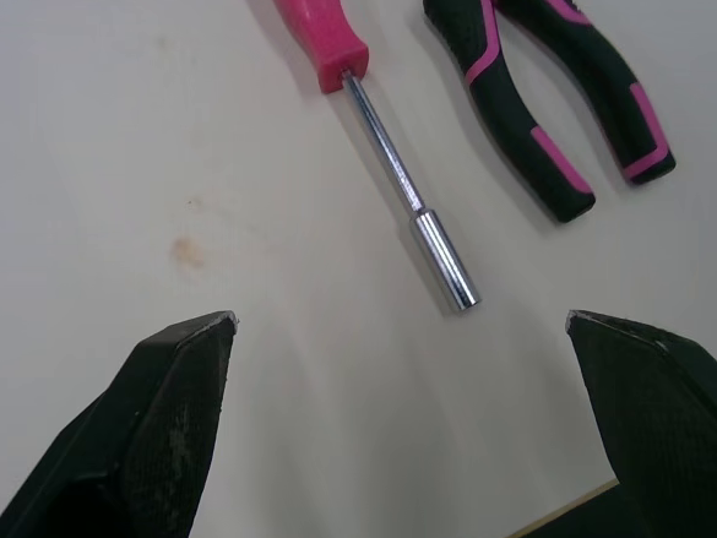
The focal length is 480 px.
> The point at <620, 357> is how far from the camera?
Around 8.2 cm.
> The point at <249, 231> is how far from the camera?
Around 16.1 cm.
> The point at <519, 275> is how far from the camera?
Around 16.0 cm.
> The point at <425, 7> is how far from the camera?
Around 17.8 cm.
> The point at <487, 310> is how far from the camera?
Around 15.7 cm.
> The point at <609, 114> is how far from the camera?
Around 16.4 cm.
